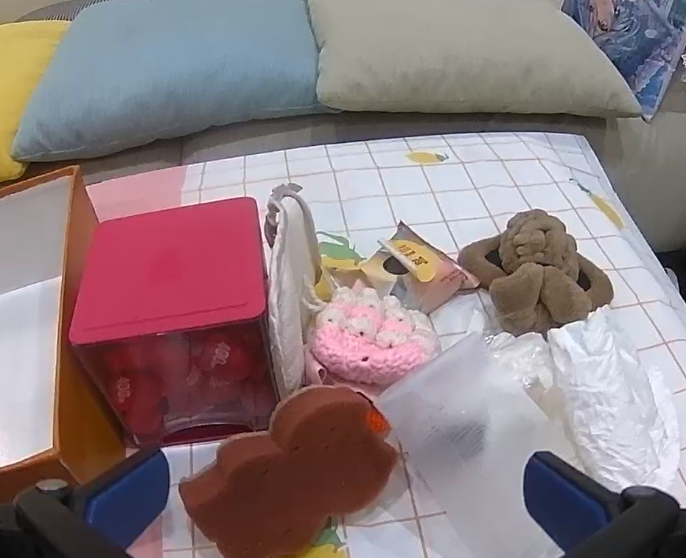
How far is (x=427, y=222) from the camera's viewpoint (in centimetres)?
54.7

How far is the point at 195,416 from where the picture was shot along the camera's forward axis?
35.5 cm

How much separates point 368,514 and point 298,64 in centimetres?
55.9

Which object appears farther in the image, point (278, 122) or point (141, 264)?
point (278, 122)

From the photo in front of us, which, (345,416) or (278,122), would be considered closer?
(345,416)

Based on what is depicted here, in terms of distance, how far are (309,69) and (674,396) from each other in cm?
56.1

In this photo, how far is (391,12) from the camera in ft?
2.365

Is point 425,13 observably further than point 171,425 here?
Yes

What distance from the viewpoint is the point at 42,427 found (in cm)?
38.0

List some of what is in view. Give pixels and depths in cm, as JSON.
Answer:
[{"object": "brown duck-shaped sponge", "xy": [292, 475], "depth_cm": 28.9}, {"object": "frosted plastic pouch", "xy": [460, 438], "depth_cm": 29.3}, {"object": "white knit pouch", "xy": [292, 283], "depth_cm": 33.1}, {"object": "brown plush toy", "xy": [538, 272], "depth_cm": 41.1}, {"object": "empty orange box", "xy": [77, 239], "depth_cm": 38.4}]

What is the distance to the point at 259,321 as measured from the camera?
31.1 centimetres

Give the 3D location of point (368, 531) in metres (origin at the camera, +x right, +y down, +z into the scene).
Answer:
(0.016, 0.156, 0.320)

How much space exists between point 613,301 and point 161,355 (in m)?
0.381

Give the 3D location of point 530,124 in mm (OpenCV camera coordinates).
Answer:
(263, -222, 732)

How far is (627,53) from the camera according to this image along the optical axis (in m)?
0.764

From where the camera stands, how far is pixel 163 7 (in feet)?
2.543

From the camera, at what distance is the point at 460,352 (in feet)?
1.032

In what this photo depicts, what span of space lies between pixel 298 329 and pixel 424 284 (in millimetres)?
139
